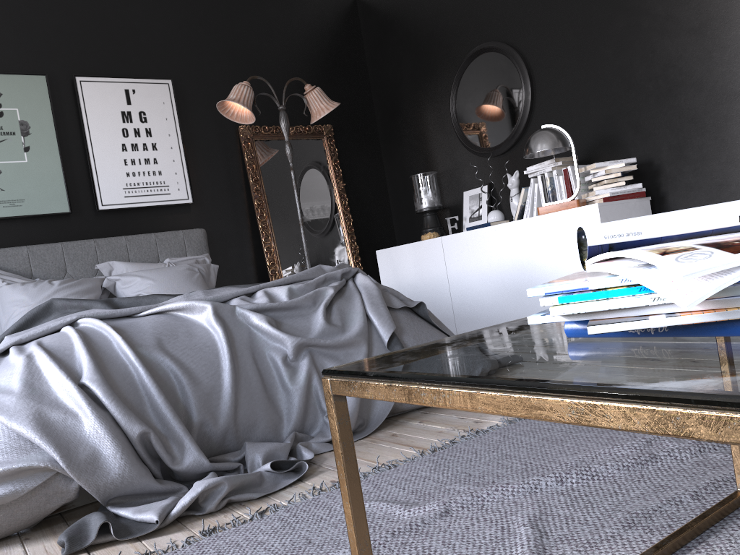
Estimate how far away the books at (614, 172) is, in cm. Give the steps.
Edge pixels: (584, 179), (637, 167)
True size ≈ 35.8 cm
Apparent size = √((637 - 584)² + (179 - 167)²) = 54 px
Focal length ≈ 640 px
Depth = focal length · true size / apparent size = 640 · 35.8 / 54 = 424.3 cm
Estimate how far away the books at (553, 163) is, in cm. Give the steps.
Edge pixels: (526, 169), (575, 159)
True size ≈ 36.6 cm
Apparent size = √((575 - 526)² + (169 - 159)²) = 50 px
Depth = focal length · true size / apparent size = 640 · 36.6 / 50 = 468.5 cm
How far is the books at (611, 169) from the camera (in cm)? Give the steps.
Edge pixels: (587, 174), (635, 165)
True size ≈ 32.5 cm
Apparent size = √((635 - 587)² + (174 - 165)²) = 49 px
Depth = focal length · true size / apparent size = 640 · 32.5 / 49 = 424.5 cm
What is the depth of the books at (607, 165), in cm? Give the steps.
Edge pixels: (578, 170), (636, 160)
True size ≈ 39.2 cm
Apparent size = √((636 - 578)² + (170 - 160)²) = 59 px
Depth = focal length · true size / apparent size = 640 · 39.2 / 59 = 425.2 cm
